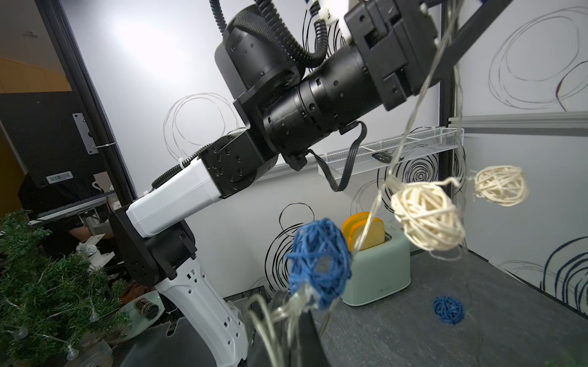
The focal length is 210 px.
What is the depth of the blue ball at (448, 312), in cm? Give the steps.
Actual size ≈ 7.5 cm
Endpoints: (446, 323), (451, 296)
Size in the image = sqrt((451 - 446)^2 + (323 - 296)^2) = 27 px
Depth = focal length * actual size / size in the image = 210 * 7.5 / 27 = 58.3 cm
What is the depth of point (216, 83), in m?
0.56
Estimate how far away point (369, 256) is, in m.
0.55
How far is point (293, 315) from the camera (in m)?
0.08
